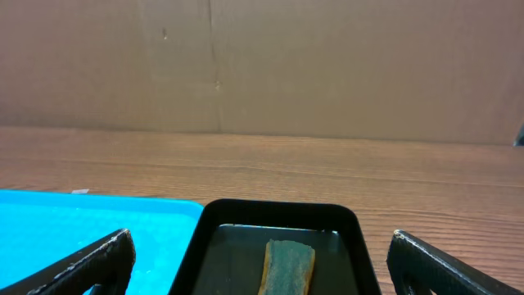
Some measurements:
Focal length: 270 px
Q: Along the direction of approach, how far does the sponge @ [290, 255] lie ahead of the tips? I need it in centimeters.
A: 13.8 cm
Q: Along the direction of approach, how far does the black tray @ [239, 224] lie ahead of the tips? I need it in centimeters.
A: 21.1 cm
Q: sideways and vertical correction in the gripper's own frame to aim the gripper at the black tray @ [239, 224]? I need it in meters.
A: left: 0.029 m and down: 0.174 m
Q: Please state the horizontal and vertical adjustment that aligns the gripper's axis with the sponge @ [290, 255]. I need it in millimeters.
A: right: 32 mm and down: 152 mm
